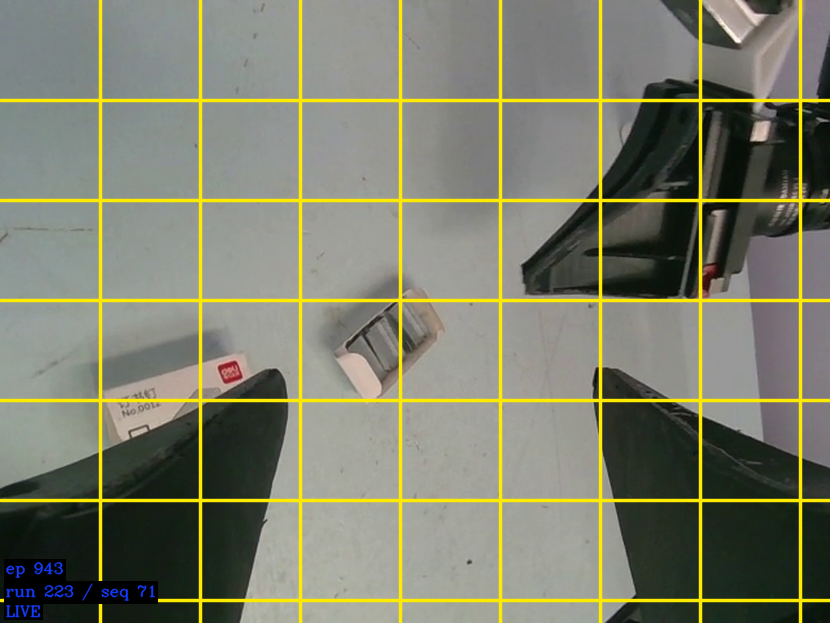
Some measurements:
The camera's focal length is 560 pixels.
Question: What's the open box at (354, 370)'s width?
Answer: About 0.034 m.

